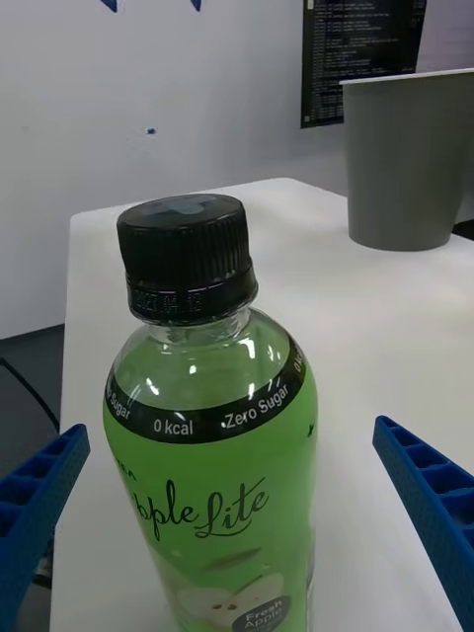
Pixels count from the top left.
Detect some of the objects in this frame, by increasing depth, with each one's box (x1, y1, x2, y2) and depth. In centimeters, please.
- green plastic bottle: [104, 195, 317, 632]; 8.9 cm
- gray bucket: [343, 69, 474, 251]; 48.9 cm

